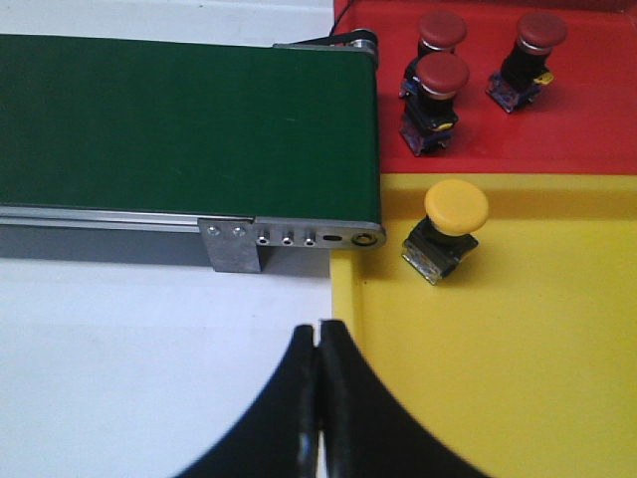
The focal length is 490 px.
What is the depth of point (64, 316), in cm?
33.1
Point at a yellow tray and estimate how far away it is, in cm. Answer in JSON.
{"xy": [510, 358], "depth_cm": 31.9}
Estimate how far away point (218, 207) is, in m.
0.293
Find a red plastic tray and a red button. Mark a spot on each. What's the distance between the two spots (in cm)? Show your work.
Red plastic tray: pixel (578, 128), depth ≈ 42.5 cm
Red button: pixel (540, 29), depth ≈ 37.2 cm
Difference in the image plane ≈ 8.6 cm
Depth difference = 42.5 - 37.2 = 5.3 cm
Straight-line distance = sqrt(difference in the image plane^2 + depth difference^2) = sqrt(8.6^2 + 5.3^2) = 10.1 cm
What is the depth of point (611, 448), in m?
0.292
